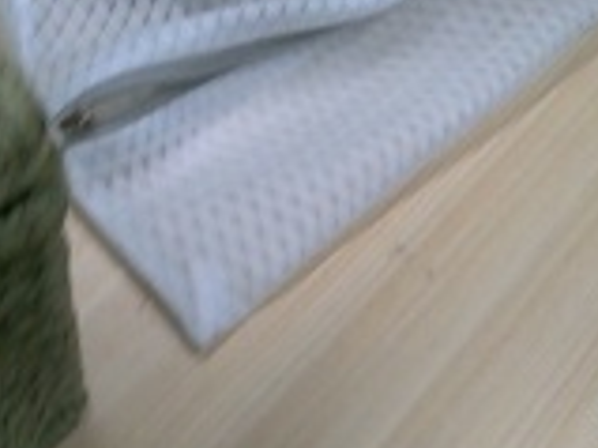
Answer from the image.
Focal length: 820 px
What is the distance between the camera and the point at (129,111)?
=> 0.24 metres
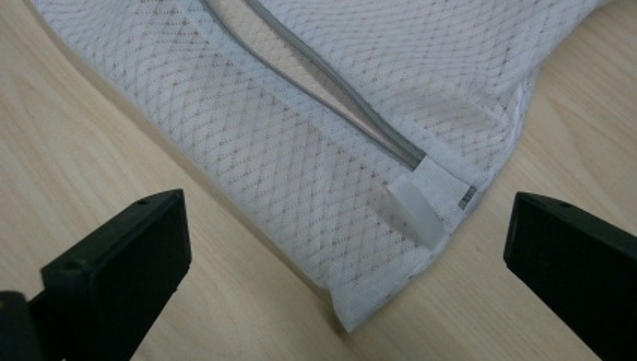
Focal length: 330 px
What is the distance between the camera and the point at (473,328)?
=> 0.14 metres
